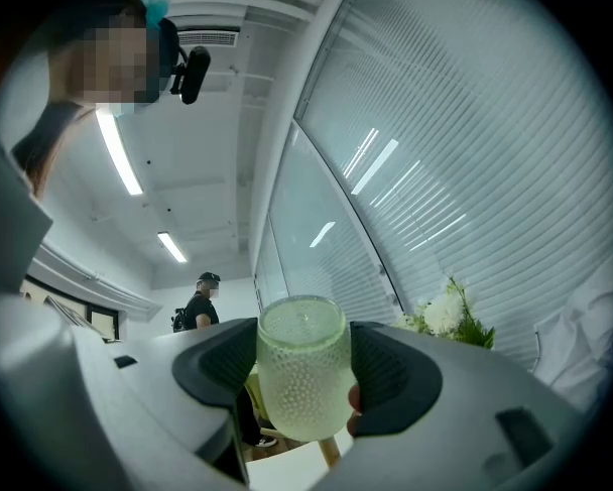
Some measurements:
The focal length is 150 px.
In this picture, how far from the camera is the point at (216, 174)?
Answer:
about 2.134 metres
Where in the image do you see the pale green dimpled cup, and how far from the camera (in m)?
Answer:
(301, 371), 0.070 metres
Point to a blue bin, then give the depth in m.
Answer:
I don't see a blue bin.
